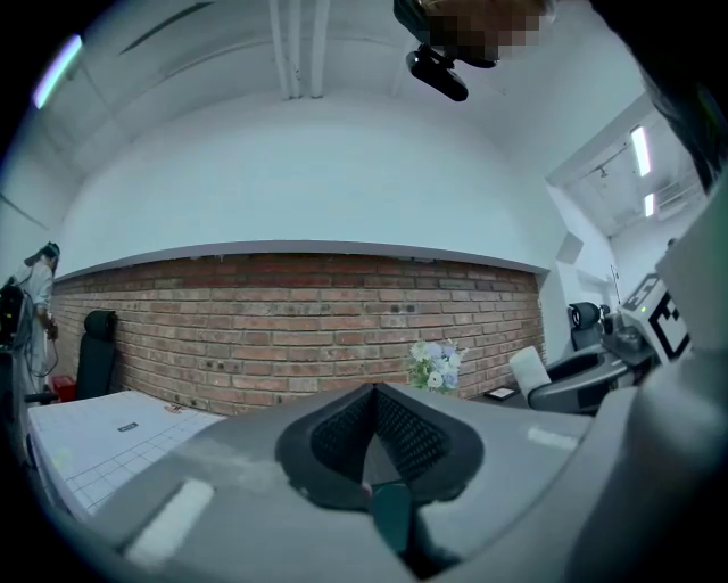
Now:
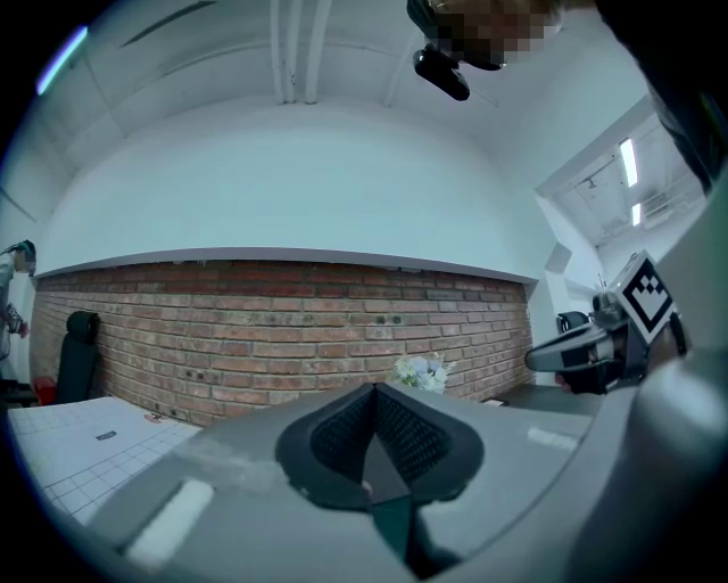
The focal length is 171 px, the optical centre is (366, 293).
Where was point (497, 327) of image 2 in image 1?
[509, 316]
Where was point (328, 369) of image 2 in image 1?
[345, 356]
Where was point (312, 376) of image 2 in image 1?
[330, 363]
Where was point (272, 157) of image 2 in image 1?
[284, 153]
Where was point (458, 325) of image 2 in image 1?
[471, 314]
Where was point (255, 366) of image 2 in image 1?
[275, 354]
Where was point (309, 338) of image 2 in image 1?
[327, 327]
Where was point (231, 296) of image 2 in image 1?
[250, 288]
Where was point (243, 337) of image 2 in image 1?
[263, 327]
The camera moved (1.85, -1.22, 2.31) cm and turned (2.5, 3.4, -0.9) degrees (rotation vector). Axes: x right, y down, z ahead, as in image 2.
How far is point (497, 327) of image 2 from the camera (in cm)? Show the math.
Match in image 1: (509, 316)
Lens distortion: too large to triangulate
Depth ≈ 83.6 cm
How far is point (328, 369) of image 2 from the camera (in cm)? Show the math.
Match in image 1: (345, 356)
Lens distortion: small
Without the rotation = (345, 356) rotated by (-2.5, -3.4, 0.9) degrees = (333, 365)
Disparity in x = 333 − 328 = 5 px, too small to triangulate
Depth ≈ 58.9 cm
